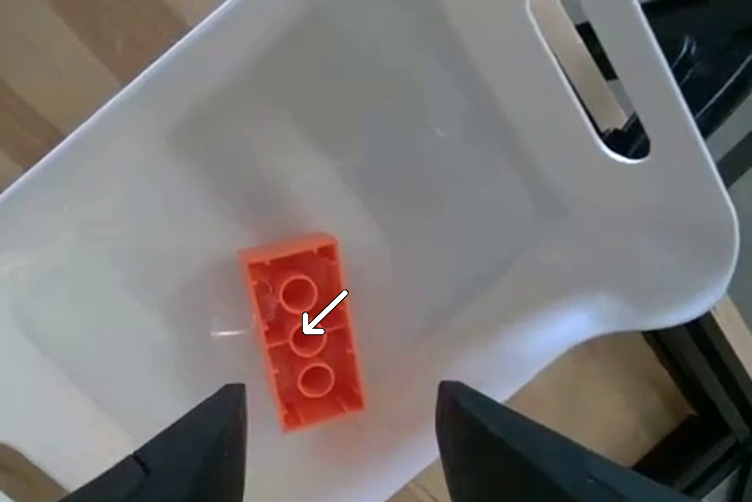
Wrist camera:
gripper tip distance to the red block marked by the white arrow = 8.7 cm
